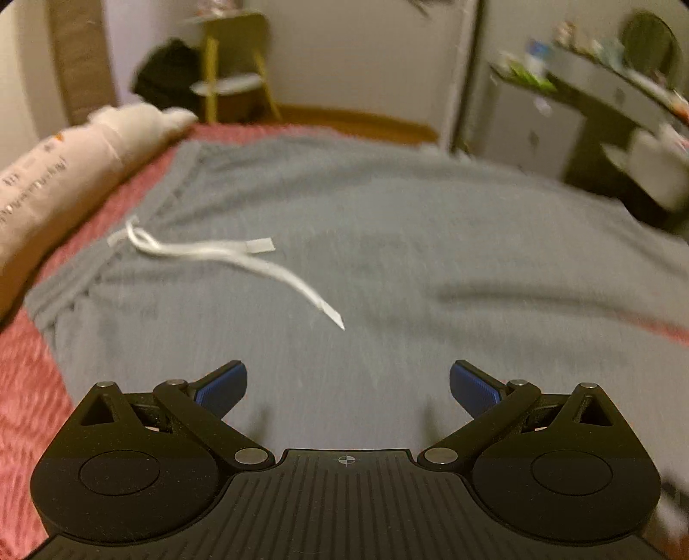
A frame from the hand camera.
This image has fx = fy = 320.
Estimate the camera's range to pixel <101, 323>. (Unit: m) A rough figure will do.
approximately 0.23 meters
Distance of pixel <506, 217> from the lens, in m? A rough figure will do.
approximately 0.34 meters
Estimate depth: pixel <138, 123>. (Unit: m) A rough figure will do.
approximately 0.36 meters
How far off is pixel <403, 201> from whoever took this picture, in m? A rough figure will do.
approximately 0.34 meters
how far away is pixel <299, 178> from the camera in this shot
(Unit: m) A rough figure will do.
approximately 0.36 meters
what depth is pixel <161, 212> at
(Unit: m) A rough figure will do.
approximately 0.33 meters
